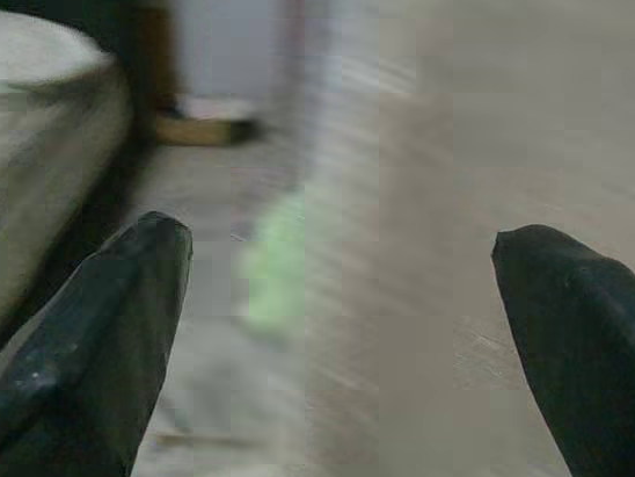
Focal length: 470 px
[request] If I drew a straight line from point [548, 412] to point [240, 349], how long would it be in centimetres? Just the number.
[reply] 91.5
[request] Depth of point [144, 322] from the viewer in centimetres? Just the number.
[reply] 7.3
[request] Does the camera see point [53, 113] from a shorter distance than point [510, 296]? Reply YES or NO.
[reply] NO
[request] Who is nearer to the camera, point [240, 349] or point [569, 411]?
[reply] point [569, 411]
